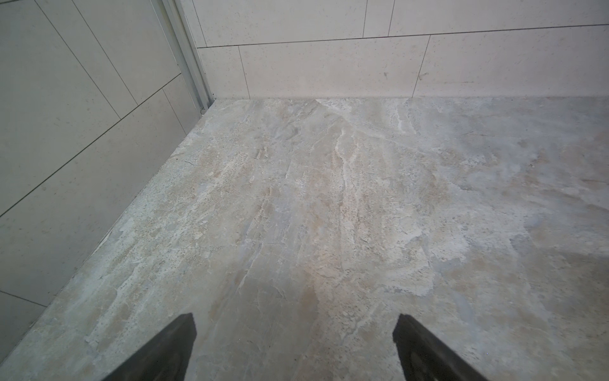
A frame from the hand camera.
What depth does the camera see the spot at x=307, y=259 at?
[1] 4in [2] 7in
[2] 7in
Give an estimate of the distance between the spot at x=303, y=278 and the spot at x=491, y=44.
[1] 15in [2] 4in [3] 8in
[1] 15in
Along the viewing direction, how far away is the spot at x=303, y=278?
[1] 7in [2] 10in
[1] 7in
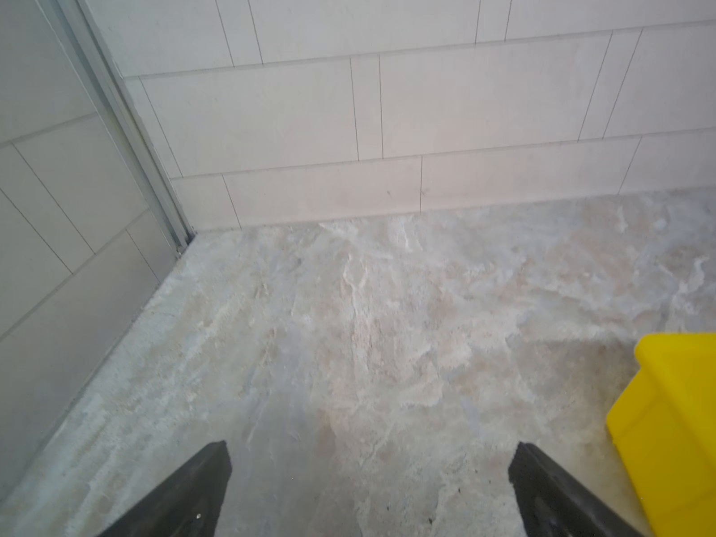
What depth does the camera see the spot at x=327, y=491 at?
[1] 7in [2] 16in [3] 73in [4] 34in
[1] 7in
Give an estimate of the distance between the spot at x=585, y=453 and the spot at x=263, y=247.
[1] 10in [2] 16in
[2] 16in
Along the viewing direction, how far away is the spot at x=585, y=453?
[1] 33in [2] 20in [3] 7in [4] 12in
[3] 7in
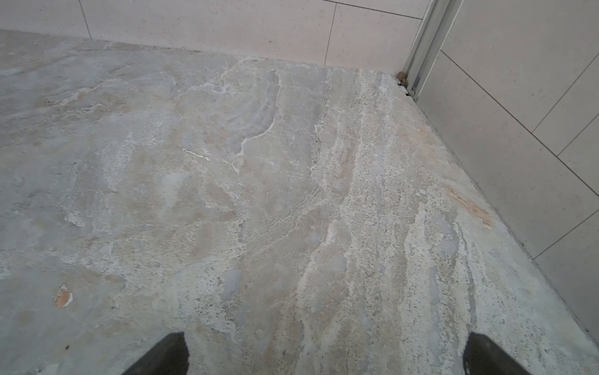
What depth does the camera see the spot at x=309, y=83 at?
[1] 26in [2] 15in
[2] 15in
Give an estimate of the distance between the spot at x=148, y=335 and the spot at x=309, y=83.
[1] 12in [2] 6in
[1] 12in
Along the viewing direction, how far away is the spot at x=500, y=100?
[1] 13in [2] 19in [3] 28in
[1] 13in
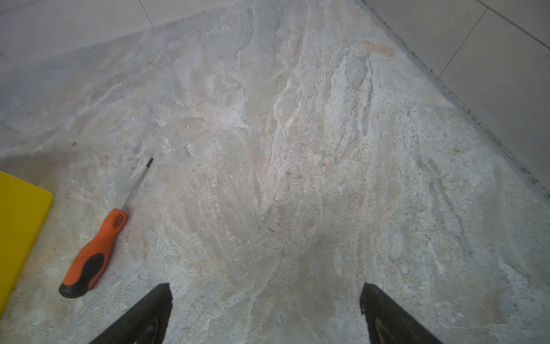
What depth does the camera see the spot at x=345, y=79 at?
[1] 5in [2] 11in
[2] 11in
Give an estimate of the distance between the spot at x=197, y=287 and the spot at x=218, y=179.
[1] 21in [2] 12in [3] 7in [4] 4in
[4] 4in
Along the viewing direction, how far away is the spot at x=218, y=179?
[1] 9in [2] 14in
[1] 9in
